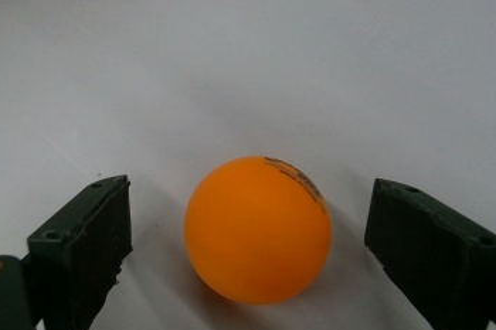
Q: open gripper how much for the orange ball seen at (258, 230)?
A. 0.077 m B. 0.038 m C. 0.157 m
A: B
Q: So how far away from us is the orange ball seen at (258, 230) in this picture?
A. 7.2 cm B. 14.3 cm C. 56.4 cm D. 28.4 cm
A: A
